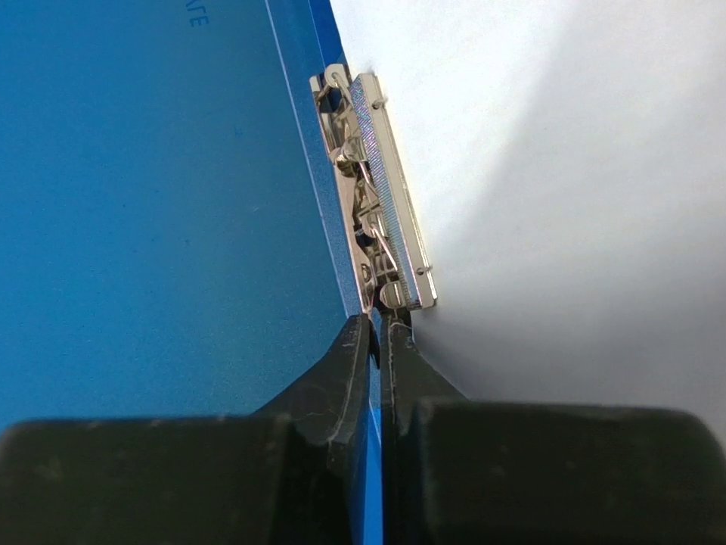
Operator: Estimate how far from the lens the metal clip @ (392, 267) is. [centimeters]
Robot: 14.6
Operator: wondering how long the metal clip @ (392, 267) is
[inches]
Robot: 3.0
